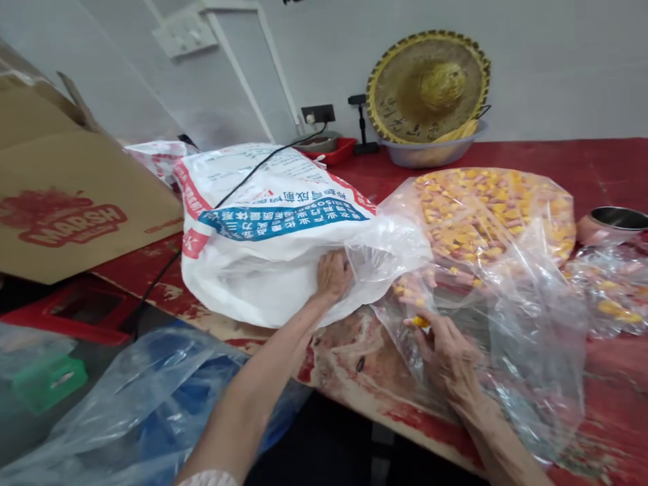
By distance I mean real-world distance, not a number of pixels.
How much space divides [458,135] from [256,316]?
3.172 feet

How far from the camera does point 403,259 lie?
0.393 m

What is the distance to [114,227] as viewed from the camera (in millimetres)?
681

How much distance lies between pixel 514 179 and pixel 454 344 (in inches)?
19.21

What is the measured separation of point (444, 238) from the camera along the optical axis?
18.42 inches

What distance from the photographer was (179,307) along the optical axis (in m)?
0.518

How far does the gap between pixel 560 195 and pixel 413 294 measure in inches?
16.54

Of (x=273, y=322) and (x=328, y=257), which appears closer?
(x=273, y=322)

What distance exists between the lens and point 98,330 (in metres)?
1.303

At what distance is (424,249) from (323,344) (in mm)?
300

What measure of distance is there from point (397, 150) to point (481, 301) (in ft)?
2.315

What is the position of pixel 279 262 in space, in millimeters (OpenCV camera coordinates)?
(-108, 62, 514)

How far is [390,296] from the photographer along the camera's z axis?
0.406 metres

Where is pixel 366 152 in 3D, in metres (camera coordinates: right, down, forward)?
(0.213, -0.594, 1.038)

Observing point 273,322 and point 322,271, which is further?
point 322,271

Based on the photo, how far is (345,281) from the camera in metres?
0.434

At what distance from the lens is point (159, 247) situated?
0.732 m

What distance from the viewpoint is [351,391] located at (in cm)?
31.5

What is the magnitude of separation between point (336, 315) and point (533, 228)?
0.434 meters

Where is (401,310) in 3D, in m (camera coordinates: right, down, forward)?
(0.146, 0.170, 0.387)
